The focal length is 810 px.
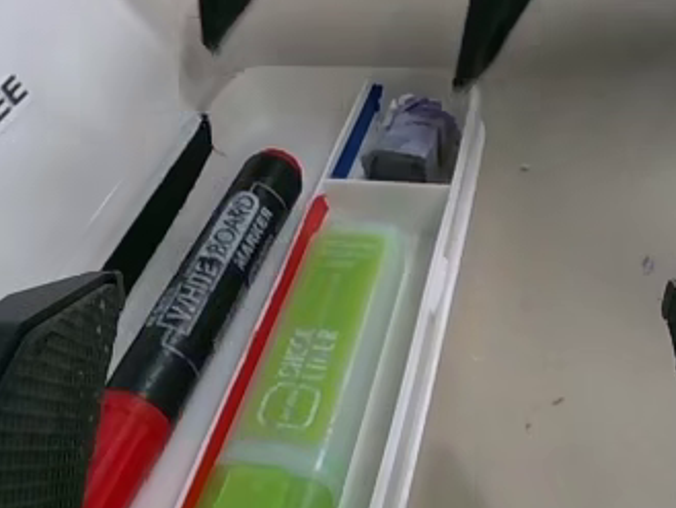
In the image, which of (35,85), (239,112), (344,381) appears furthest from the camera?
(239,112)

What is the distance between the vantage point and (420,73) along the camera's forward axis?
0.271m

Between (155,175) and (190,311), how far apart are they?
5.6cm

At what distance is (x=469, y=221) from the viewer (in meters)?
0.233

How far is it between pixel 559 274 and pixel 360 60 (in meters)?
0.127

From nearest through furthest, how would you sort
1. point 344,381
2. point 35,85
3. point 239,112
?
point 344,381
point 35,85
point 239,112

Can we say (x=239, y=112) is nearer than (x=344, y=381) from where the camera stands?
No

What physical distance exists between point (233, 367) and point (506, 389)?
6.6 cm

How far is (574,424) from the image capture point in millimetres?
179

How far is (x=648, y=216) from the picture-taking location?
0.226m

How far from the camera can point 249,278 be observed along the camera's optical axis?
0.216m

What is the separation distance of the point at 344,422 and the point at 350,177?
92 mm

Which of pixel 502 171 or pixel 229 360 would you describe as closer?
pixel 229 360

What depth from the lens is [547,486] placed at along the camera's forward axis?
0.169 meters

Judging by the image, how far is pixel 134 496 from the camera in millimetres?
172

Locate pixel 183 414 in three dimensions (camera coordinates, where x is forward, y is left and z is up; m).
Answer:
(0.191, 0.036, -0.038)

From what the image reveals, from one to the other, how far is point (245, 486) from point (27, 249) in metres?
0.087

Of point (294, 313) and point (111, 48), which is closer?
point (294, 313)

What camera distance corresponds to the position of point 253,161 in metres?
0.239

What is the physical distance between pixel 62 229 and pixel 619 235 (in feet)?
0.491

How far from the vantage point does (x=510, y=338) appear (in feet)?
0.657

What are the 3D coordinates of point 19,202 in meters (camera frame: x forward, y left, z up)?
(0.205, 0.081, 0.013)

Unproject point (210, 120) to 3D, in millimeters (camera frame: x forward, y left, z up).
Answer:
(265, 42, 44)
